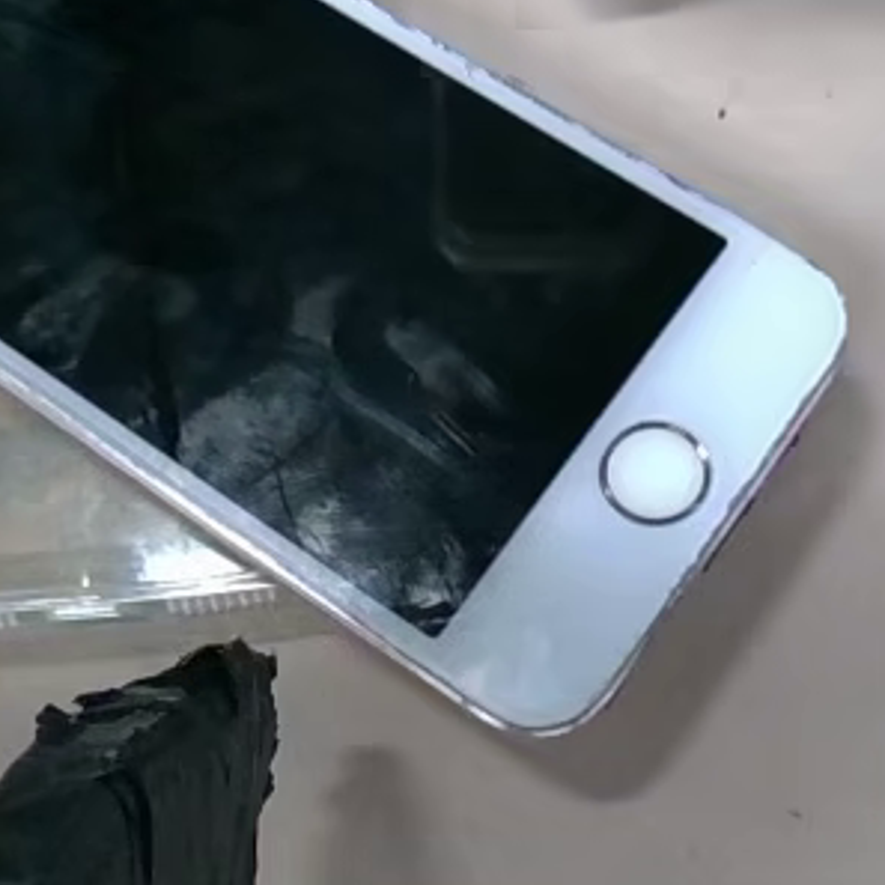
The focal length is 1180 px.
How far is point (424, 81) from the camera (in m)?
0.120
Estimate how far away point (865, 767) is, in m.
0.116
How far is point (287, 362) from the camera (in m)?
0.113
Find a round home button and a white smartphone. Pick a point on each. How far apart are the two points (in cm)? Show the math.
Round home button: at (654, 466), depth ≈ 10.8 cm
White smartphone: at (141, 162), depth ≈ 11.9 cm
Gap in the image plane ≈ 6.0 cm
Depth gap = 11.9 − 10.8 = 1.1 cm
Straight-line distance = √(gap in the image plane² + depth gap²) = √(6.0² + 1.1²) = 6.1 cm
